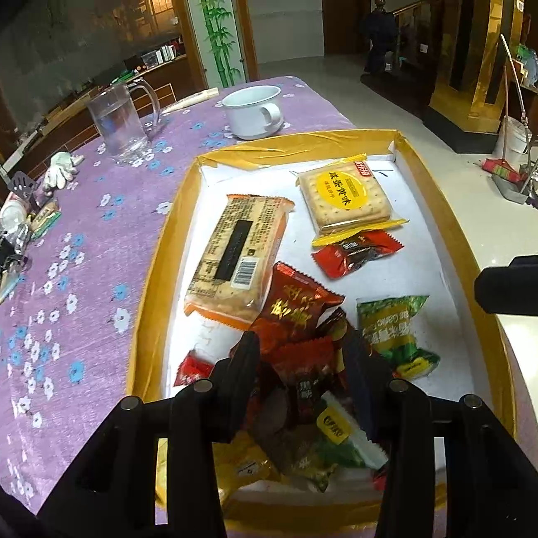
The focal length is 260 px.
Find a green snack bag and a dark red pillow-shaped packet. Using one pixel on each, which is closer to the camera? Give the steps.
Green snack bag: at (385, 322), depth ≈ 14.7 cm
Dark red pillow-shaped packet: at (341, 258), depth ≈ 18.6 cm
Compare the depths: 14.7 < 18.6
Answer: green snack bag
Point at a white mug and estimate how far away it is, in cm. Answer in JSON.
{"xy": [254, 114], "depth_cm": 29.1}
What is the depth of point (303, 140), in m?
0.249
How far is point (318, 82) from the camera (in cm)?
244.5
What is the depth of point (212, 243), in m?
0.204
